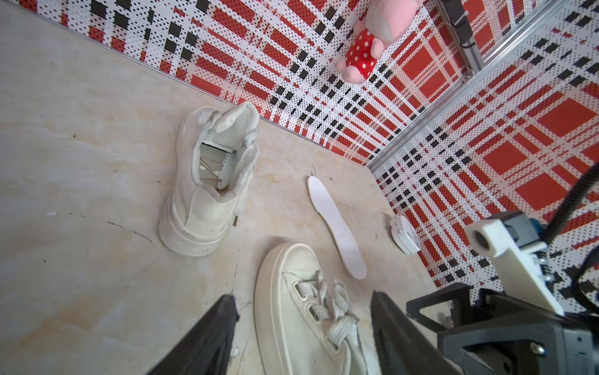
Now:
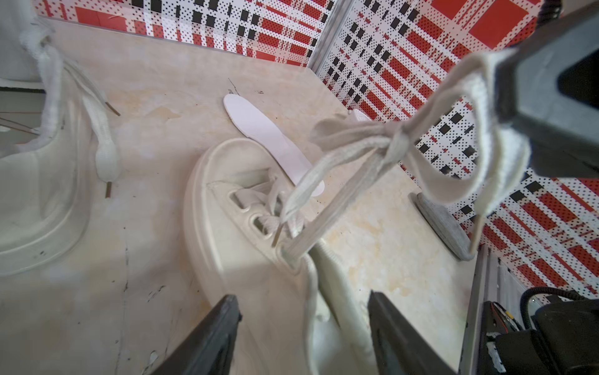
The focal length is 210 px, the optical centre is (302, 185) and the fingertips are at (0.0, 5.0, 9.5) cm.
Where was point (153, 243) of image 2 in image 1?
[249, 267]
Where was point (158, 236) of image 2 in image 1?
[253, 263]
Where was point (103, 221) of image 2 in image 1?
[229, 240]
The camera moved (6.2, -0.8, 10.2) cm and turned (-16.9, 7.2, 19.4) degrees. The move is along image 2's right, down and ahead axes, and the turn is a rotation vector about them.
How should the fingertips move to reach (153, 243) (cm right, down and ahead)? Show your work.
Match in image 1: (249, 267)
Lens distortion: small
With the camera's turn undone = (249, 267) rotated by (16.9, -7.2, -19.4) degrees = (245, 220)
Shift in x = 245 - 153 = 92 px
Pixels from centre = 245 - 302 = -57 px
Depth = (focal length * move right - pixels from centre * move ahead) / shift = (210 * 6.2 - (-57) * 10.2) / 92 = (1302 - (-581.4)) / 92 = 1883.4 / 92 = 20.5 cm
Right of the camera ~ -14.6 cm
Down from the camera ~ 5.3 cm
From the fingertips = (right, down, depth) - fingertips = (-14.6, 5.3, 20.5) - (0.0, 5.0, 9.5) = (-14.6, 0.3, 11.0) cm
Between the fingers? no
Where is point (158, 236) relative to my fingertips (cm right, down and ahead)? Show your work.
Match in image 1: (253, 263)
Lens distortion: small
With the camera's turn undone = (253, 263) rotated by (16.9, -7.2, -19.4) degrees = (247, 215)
Shift in x = 247 - 158 = 89 px
Pixels from centre = 247 - 302 = -55 px
Depth = (focal length * move right - pixels from centre * move ahead) / shift = (210 * 6.2 - (-55) * 10.2) / 89 = (1302 - (-561)) / 89 = 1863 / 89 = 20.9 cm
Right of the camera ~ -14.3 cm
Down from the camera ~ 4.7 cm
From the fingertips = (right, down, depth) - fingertips = (-14.3, 4.7, 20.9) - (0.0, 5.0, 9.5) = (-14.3, -0.3, 11.4) cm
Between the fingers? no
